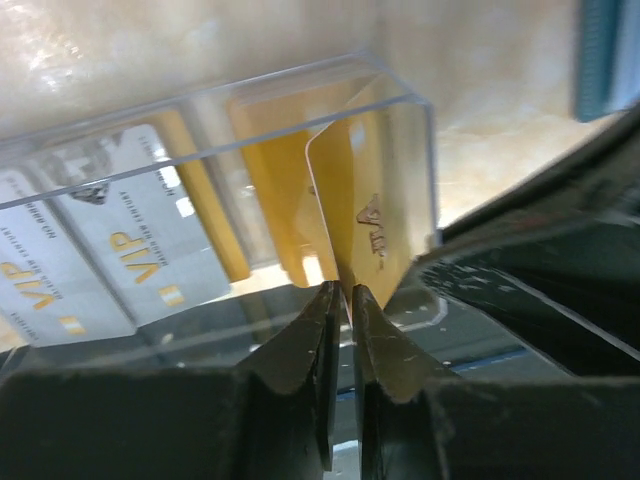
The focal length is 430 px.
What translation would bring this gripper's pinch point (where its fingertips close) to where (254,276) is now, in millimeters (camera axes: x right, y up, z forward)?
(-41, 1, 74)

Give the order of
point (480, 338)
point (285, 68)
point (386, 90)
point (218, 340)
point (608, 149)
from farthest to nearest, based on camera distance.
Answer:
point (480, 338), point (218, 340), point (285, 68), point (386, 90), point (608, 149)

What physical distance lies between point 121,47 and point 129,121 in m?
0.03

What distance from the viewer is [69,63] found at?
160 mm

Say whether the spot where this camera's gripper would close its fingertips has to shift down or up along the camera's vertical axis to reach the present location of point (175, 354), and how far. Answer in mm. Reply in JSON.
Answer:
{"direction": "down", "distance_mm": 39}

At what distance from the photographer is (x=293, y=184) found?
160 mm

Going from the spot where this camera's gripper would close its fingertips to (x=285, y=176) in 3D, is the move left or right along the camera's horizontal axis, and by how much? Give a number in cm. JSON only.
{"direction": "left", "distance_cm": 2.1}

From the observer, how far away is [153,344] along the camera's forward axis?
8.43 inches

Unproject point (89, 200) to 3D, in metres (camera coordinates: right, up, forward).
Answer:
(-0.087, 0.015, 0.168)

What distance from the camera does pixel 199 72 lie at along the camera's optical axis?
16.6 cm

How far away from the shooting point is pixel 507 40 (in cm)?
17.2

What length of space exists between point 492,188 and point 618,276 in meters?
0.12

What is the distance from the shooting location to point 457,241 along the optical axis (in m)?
0.14

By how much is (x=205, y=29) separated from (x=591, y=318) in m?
0.16

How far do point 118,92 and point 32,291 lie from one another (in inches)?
3.61

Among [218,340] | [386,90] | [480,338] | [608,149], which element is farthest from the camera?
[480,338]

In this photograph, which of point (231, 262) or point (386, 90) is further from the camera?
point (231, 262)

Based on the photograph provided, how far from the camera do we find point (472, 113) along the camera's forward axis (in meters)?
0.19

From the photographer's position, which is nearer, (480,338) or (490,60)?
(490,60)

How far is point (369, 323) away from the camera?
0.11 m

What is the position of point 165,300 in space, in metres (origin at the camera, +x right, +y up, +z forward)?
(-0.070, -0.028, 0.201)

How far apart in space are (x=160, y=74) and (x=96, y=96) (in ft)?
0.09

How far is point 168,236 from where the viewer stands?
0.18 metres

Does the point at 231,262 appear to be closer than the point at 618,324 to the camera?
No

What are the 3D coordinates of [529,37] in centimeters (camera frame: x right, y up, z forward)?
(8.7, 8.4, 17.3)

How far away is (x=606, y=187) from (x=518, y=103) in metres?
0.11

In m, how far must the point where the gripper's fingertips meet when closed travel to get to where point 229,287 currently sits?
0.08
